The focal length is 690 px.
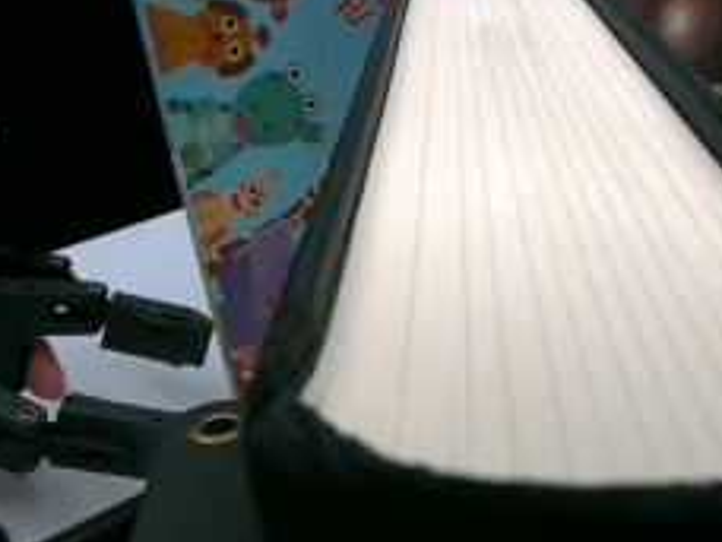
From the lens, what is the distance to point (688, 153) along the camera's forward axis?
0.10 meters

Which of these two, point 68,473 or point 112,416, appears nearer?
point 112,416

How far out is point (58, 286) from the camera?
273 mm

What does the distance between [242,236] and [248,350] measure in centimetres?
5.7

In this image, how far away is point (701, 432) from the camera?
0.06m

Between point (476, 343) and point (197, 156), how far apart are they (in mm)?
232

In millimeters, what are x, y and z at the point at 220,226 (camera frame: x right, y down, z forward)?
(-57, -18, 299)

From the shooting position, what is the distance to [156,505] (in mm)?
73

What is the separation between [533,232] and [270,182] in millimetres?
225

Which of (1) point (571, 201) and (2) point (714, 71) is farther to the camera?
(2) point (714, 71)

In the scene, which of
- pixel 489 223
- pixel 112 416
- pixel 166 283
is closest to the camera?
pixel 489 223

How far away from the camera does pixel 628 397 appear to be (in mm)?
62

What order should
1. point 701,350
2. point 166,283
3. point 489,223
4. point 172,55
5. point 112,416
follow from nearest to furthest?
1. point 701,350
2. point 489,223
3. point 112,416
4. point 172,55
5. point 166,283

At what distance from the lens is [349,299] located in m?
0.08

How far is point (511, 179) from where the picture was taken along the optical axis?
0.10m

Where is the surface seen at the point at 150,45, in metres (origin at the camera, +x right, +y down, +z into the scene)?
(-0.074, -0.081, 0.261)

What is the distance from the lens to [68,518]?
0.29 m

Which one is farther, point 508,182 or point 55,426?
point 55,426

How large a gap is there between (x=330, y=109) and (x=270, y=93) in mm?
28

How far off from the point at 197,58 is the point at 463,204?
20.0 cm

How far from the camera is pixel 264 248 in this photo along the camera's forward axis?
12.30 inches

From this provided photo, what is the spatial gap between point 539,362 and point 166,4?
0.760 ft

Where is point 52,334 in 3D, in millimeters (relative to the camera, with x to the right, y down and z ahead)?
(-114, 24, 273)
